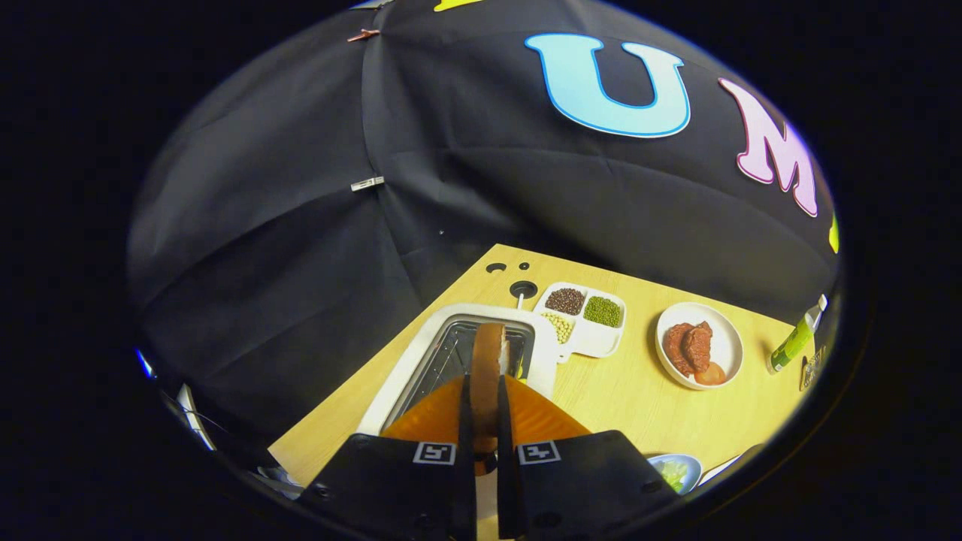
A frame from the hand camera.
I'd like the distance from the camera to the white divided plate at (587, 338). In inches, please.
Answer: 14.1 inches
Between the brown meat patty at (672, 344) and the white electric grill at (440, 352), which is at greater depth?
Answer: The brown meat patty
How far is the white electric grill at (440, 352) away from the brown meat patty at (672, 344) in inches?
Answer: 14.5 inches
